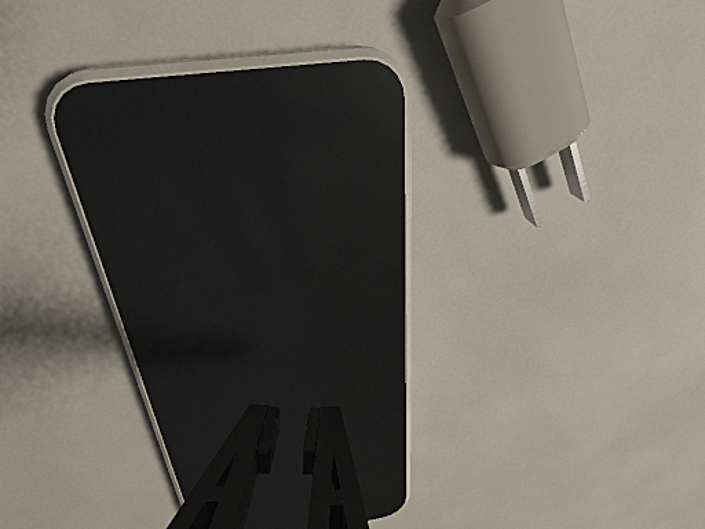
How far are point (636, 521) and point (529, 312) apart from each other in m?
0.14

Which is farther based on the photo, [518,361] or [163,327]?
[518,361]

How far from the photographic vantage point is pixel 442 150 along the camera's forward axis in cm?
11.9

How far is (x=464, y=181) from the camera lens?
12.4 centimetres

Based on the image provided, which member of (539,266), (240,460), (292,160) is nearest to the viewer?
(240,460)

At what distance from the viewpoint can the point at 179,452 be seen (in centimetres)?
13.9

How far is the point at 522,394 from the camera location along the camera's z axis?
0.17 m

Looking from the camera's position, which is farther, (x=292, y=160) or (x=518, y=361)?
(x=518, y=361)

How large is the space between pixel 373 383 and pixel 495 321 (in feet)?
0.13

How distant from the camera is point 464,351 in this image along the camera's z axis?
0.498 ft

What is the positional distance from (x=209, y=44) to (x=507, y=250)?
90mm

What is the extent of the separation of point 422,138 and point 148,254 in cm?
6.8

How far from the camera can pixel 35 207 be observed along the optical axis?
0.11 m

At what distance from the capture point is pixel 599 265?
145 mm

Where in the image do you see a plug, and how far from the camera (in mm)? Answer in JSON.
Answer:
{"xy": [518, 86], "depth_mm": 97}

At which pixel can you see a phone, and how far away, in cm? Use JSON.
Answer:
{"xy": [255, 252], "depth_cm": 11.4}

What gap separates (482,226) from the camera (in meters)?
0.13

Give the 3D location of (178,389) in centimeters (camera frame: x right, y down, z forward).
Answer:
(-4.5, 3.2, 12.8)

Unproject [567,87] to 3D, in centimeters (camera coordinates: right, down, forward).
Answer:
(4.3, -3.6, 10.0)
